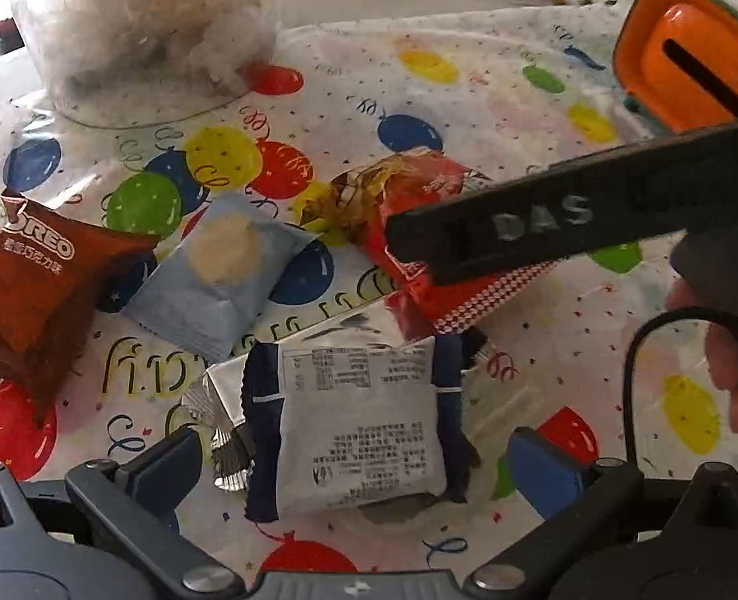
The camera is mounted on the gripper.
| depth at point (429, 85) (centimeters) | 34.9 |
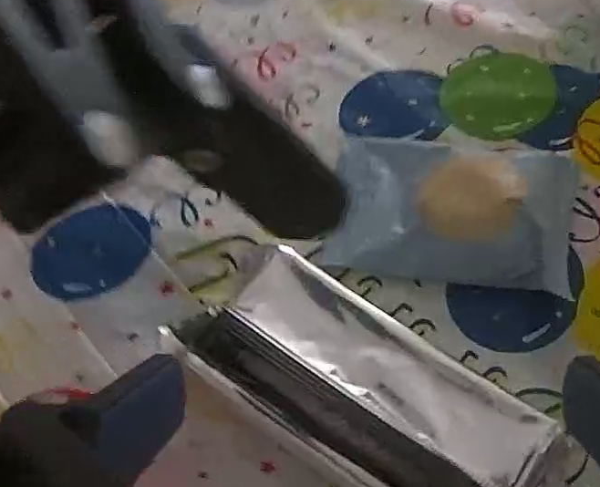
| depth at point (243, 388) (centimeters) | 18.1 |
